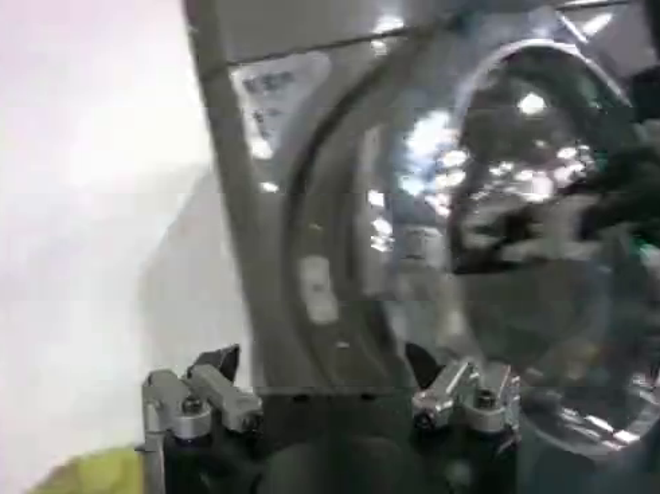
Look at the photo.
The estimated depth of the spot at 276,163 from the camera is 55.4 centimetres.
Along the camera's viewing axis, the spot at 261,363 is 57.1 centimetres out.
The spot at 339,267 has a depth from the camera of 55.3 centimetres.
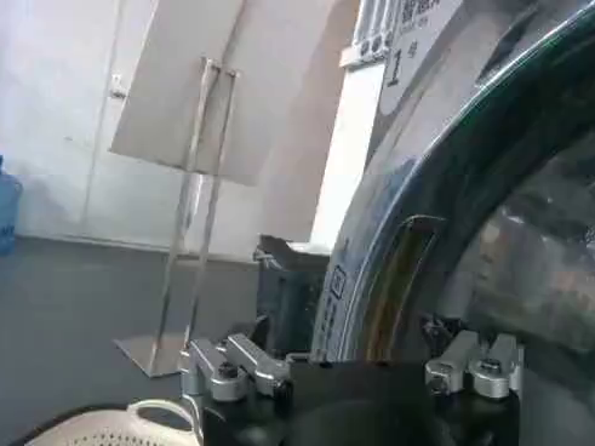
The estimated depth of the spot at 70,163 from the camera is 284.3 centimetres.
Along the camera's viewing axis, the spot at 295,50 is 149.4 centimetres out.
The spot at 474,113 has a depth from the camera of 21.0 centimetres.
